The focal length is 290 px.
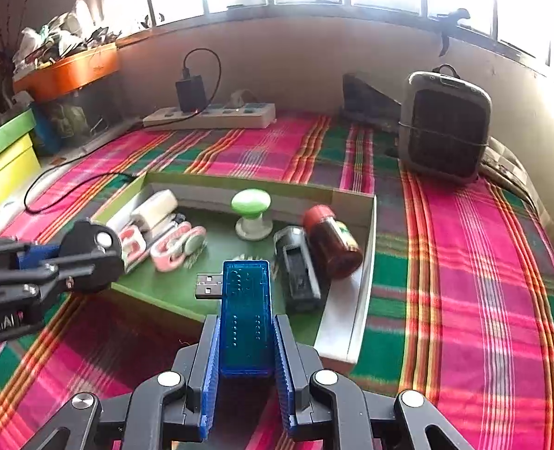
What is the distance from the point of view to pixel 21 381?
0.133m

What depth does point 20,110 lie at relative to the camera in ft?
1.400

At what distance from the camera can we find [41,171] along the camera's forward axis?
0.449m

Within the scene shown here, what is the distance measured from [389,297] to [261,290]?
12.3cm

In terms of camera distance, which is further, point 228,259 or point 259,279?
point 228,259

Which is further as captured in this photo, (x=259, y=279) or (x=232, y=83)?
(x=232, y=83)

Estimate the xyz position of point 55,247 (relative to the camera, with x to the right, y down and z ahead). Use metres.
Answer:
(-0.137, 0.011, 0.138)

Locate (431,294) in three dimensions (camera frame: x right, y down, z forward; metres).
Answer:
(0.125, 0.052, 0.200)

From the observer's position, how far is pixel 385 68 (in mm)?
431

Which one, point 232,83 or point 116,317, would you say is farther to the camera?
point 232,83

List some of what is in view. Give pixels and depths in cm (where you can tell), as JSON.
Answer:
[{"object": "blue translucent USB stick", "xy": [245, 312], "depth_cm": 11.8}, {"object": "grey fan heater", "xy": [445, 126], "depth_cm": 28.7}, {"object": "orange tray", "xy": [69, 68], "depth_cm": 40.8}, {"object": "shallow green box", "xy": [157, 296]}]

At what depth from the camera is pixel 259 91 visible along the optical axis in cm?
53.4

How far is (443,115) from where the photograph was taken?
28.1 centimetres

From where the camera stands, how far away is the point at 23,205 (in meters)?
0.348

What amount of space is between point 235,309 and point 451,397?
15.4 cm

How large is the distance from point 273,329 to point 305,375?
0.036 m

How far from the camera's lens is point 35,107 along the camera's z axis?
43.8cm

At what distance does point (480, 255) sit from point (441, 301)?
0.086m
